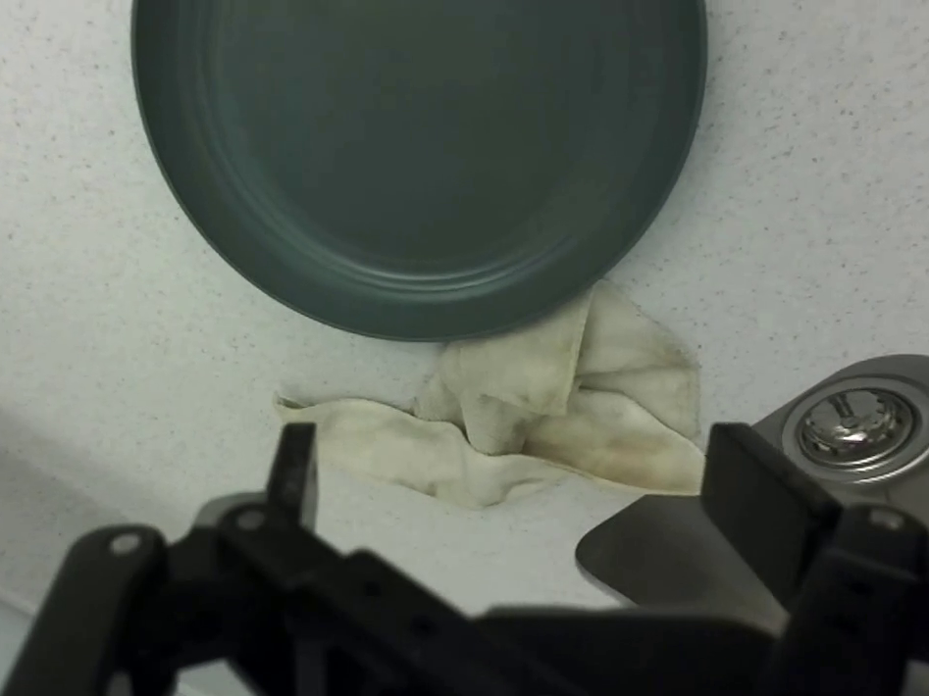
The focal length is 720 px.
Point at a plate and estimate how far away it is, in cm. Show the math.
Position in the image: (425, 126)
Endpoints: (161, 171), (681, 171)
Span in pixels = 681 - 161 = 520 px
True span: about 24.5 cm
Depth = focal length * true span / span in pixels = 720 * 24.5 / 520 = 33.9 cm
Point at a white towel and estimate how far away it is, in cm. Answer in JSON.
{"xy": [512, 417], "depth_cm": 41.1}
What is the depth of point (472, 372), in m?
0.406
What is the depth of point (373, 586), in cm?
9.2
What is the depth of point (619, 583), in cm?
53.1
